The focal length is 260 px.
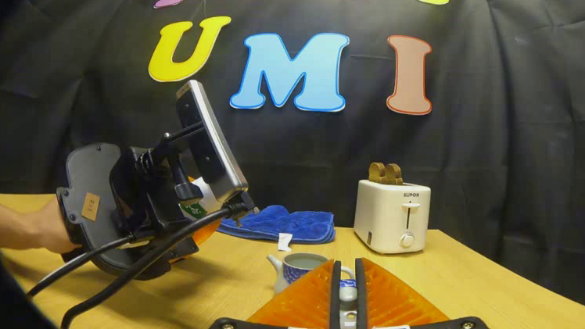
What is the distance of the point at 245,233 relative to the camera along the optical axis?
1.771ft

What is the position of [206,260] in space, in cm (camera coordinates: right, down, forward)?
(-16.1, 19.1, 39.6)

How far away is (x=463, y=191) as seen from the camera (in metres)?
0.603

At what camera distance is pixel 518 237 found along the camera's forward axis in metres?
0.405

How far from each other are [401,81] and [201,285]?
758 mm

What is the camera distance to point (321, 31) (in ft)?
2.327

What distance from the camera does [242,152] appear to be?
74.8 centimetres

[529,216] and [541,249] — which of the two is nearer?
[541,249]

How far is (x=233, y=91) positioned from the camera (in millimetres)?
750

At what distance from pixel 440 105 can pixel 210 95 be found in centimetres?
73.7

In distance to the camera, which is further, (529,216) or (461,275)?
(529,216)

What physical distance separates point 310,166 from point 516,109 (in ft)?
2.098

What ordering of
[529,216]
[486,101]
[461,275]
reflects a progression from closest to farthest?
1. [461,275]
2. [529,216]
3. [486,101]

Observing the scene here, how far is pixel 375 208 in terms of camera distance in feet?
1.588

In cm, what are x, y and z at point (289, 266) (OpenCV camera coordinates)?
(-0.8, 13.5, 27.3)

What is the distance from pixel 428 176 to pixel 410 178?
61mm

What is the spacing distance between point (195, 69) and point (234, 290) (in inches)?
30.12

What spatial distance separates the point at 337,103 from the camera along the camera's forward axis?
692 millimetres

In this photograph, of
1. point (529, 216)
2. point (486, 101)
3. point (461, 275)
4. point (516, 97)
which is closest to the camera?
point (461, 275)

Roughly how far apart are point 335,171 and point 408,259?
14.31 inches

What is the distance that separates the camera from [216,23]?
30.52 inches

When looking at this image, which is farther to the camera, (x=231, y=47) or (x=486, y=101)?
(x=231, y=47)

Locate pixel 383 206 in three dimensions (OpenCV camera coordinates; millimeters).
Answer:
(176, 96, 460)
